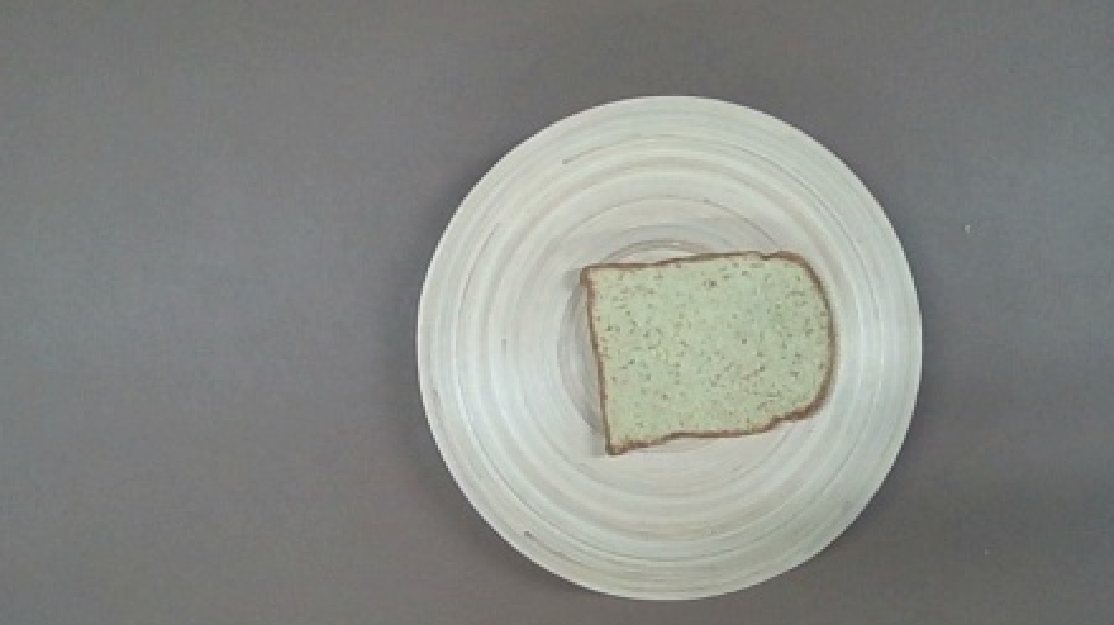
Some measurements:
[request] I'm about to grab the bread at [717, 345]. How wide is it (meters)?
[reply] It's about 0.145 meters across.
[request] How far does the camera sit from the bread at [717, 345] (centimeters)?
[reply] Maybe 59.9 centimeters.
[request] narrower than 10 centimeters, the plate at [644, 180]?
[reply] No.
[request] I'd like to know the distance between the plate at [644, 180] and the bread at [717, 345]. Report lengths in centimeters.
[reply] About 11.1 centimeters.
